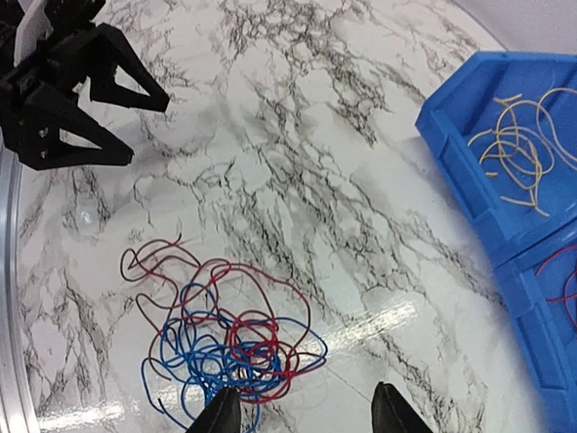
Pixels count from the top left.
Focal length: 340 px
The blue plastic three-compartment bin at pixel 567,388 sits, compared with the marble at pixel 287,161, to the right in the photo.
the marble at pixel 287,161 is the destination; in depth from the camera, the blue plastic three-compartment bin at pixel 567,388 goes farther
